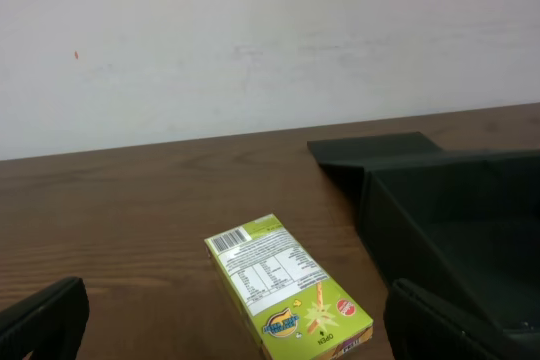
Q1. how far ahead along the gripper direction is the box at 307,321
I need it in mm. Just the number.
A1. 100

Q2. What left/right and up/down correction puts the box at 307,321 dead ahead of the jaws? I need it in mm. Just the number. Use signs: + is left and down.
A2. [-55, 129]

